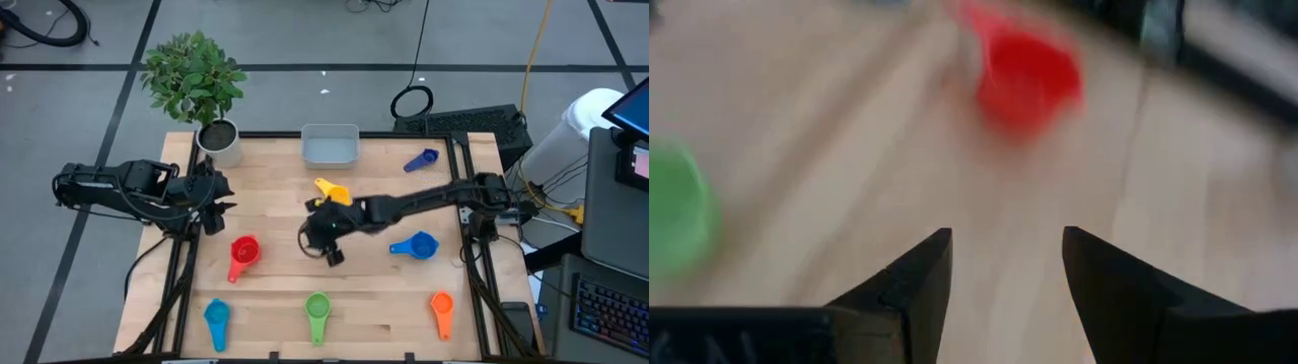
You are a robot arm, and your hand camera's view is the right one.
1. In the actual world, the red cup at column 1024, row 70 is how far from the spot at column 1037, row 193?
The 3D distance between the red cup at column 1024, row 70 and the spot at column 1037, row 193 comes to 119 mm.
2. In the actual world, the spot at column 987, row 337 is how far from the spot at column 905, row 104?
The 3D distance between the spot at column 987, row 337 and the spot at column 905, row 104 comes to 196 mm.
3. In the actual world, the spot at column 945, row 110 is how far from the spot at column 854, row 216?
The 3D distance between the spot at column 945, row 110 and the spot at column 854, row 216 comes to 122 mm.
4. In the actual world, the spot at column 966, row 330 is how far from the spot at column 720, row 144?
The 3D distance between the spot at column 966, row 330 and the spot at column 720, row 144 comes to 212 mm.
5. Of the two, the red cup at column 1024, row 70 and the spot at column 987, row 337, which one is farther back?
Comparing the red cup at column 1024, row 70 with the spot at column 987, row 337, the object at greater depth is the red cup at column 1024, row 70.
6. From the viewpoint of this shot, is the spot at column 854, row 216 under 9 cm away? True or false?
false
